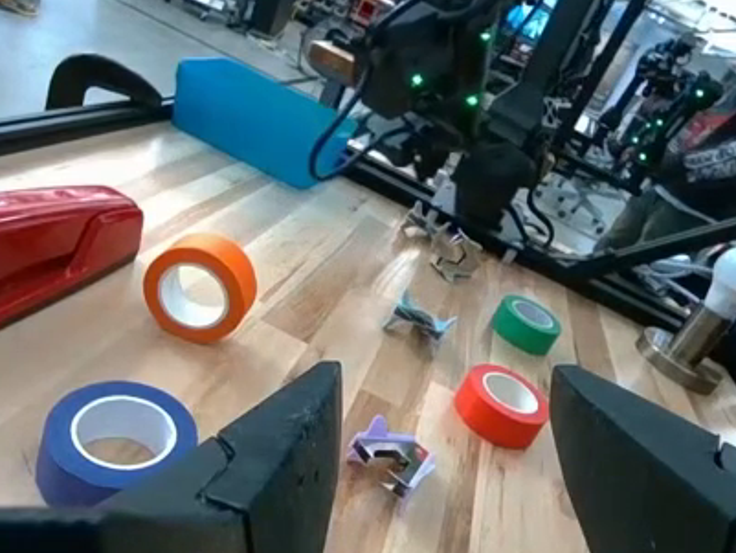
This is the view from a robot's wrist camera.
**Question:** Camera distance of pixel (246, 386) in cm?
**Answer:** 35.2

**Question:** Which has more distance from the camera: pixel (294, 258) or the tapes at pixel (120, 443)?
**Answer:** pixel (294, 258)

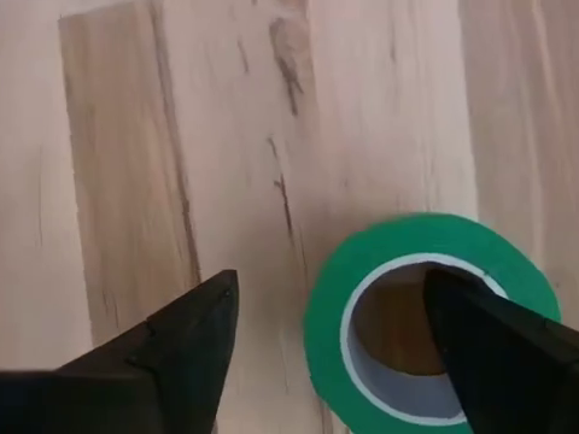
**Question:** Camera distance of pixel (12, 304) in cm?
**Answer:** 14.8

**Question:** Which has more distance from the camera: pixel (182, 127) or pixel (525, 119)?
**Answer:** pixel (182, 127)

